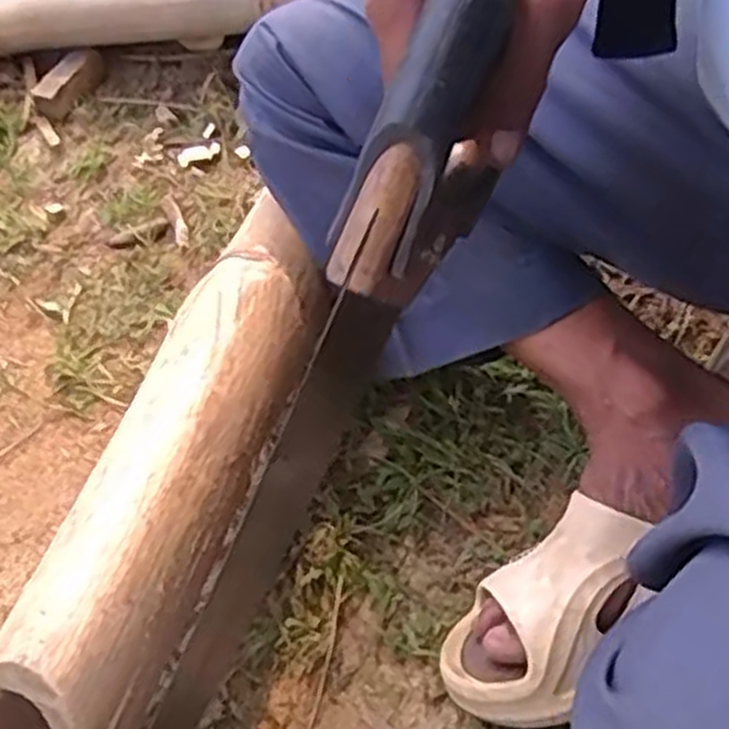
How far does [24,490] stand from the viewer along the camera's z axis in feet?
2.188

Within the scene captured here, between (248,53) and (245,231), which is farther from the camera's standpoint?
(245,231)

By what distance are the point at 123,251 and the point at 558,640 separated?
1.682ft

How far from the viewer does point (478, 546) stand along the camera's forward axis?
0.634 meters

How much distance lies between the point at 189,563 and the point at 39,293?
0.391 meters

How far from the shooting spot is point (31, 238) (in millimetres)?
809

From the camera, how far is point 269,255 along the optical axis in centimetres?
60.2

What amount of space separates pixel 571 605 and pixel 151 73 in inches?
27.62

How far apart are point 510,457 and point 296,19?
1.158 feet

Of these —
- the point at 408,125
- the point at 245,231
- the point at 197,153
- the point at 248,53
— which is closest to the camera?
the point at 408,125

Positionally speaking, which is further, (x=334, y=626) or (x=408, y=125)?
(x=334, y=626)

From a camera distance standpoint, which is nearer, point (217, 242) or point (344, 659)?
point (344, 659)

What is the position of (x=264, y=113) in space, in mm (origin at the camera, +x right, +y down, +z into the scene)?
(-69, -172, 582)

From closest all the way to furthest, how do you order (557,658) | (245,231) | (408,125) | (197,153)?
(408,125)
(557,658)
(245,231)
(197,153)

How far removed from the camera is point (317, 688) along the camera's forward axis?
1.914 feet

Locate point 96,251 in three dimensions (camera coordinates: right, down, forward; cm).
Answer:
(-25.1, -10.6, 79.8)

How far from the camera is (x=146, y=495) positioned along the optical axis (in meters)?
0.491

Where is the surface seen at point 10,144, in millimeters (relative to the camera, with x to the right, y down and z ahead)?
(-365, -227, 871)

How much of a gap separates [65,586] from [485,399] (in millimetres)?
352

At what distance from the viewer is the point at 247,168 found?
2.739ft

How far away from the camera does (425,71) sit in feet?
1.017

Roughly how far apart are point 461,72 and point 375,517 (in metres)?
0.391

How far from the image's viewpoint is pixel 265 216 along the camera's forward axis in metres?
0.643
